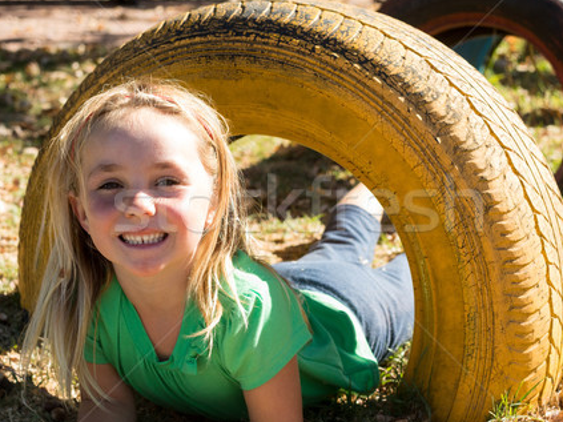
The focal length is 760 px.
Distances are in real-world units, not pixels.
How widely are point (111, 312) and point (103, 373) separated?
233 millimetres

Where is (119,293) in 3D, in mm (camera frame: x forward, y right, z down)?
(2548, -537, 273)

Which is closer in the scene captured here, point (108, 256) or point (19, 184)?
point (108, 256)

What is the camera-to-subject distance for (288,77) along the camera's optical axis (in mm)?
2542

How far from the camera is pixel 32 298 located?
3.08 meters

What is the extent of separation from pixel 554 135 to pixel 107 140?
4115 millimetres

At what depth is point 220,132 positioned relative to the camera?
7.96ft

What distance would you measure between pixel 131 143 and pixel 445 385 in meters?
1.28

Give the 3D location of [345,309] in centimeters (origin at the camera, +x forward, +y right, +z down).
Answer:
(280, 23, 36)

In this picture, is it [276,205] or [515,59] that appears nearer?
[276,205]

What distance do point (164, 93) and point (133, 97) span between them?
11 centimetres

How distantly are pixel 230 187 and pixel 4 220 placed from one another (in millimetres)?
2420

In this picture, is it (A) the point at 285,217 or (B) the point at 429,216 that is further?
(A) the point at 285,217

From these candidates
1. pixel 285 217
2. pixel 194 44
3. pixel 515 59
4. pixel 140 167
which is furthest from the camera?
pixel 515 59

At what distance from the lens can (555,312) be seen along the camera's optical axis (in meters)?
2.38

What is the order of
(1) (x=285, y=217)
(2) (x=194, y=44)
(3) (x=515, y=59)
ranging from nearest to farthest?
(2) (x=194, y=44)
(1) (x=285, y=217)
(3) (x=515, y=59)

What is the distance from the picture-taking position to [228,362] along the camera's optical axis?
233cm

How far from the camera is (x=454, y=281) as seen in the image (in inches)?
94.4

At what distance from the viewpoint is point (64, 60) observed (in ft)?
22.9

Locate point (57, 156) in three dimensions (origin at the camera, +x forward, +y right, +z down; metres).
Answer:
(2.47, -0.72, -0.17)

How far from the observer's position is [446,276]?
241 centimetres

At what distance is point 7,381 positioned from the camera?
2949 millimetres

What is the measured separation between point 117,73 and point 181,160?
0.74m
